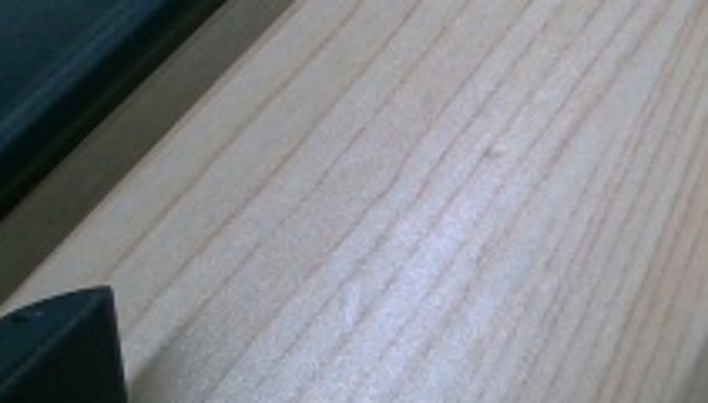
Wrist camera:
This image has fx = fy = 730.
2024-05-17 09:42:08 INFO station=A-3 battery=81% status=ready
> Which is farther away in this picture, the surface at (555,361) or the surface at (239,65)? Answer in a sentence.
Of the surface at (555,361) and the surface at (239,65), the camera is farther from the surface at (239,65).
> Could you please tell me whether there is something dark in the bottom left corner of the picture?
Yes, there is a dark piece in the bottom left corner.
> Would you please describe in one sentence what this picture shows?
The picture shows a close-up of a pale wooden surface with diagonal grain lines, a dark object in the top left corner and another dark piece at the bottom left.
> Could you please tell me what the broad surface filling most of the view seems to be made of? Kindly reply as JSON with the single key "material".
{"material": "wood"}
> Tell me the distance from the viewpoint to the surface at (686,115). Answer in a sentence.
The distance from the camera to the surface at (686,115) is 5.0 in.
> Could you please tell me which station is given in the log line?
The station given in the log line is A-3.
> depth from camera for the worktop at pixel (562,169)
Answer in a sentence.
The range from the camera to the worktop at pixel (562,169) is 4.8 in.
